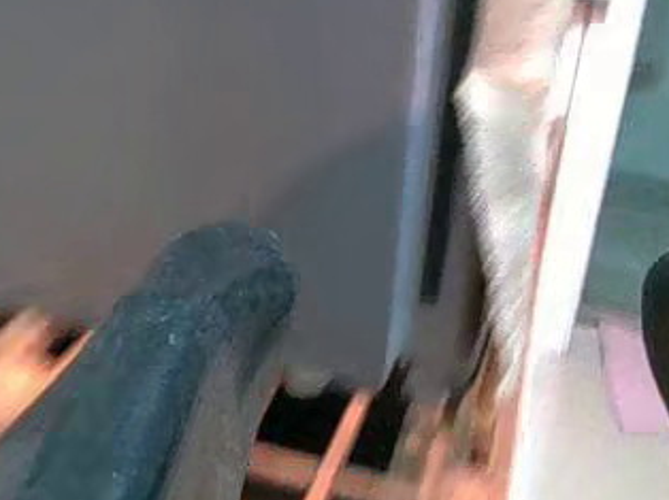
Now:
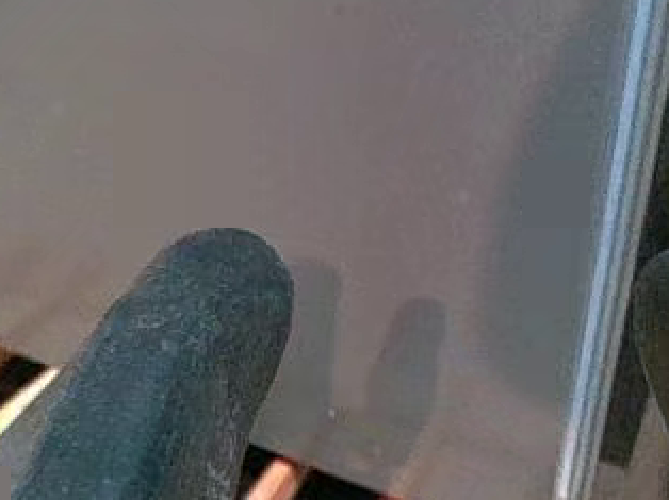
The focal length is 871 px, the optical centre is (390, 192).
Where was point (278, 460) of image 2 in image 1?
hidden
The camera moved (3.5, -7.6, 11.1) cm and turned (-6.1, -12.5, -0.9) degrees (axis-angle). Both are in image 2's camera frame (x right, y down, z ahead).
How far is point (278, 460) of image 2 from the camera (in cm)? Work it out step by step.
In image 1: hidden, so can't triangulate
Estimated depth ≈ 35.1 cm
